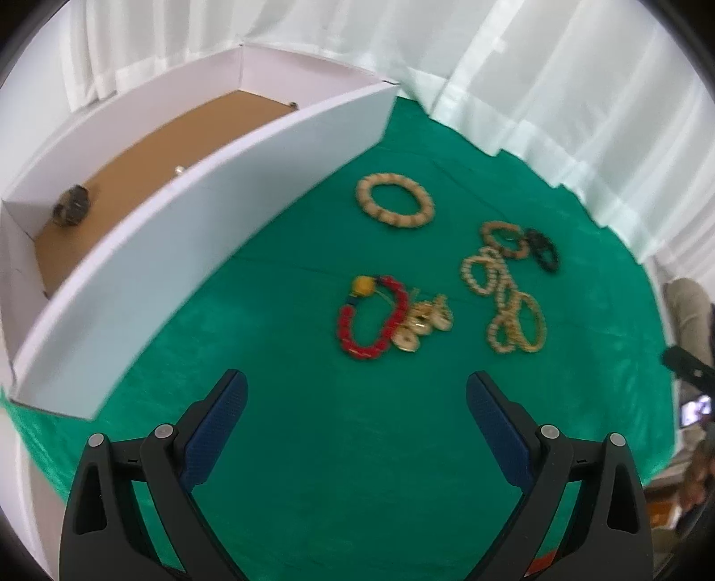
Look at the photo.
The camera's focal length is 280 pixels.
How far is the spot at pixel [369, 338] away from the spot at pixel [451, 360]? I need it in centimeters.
7.6 cm
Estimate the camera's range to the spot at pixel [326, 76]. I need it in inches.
11.7 in
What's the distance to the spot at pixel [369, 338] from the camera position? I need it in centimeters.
22.3 cm
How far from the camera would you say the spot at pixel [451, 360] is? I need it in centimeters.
22.8 cm
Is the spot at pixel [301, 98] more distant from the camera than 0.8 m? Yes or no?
no
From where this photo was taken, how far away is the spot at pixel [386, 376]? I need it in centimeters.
21.0 cm
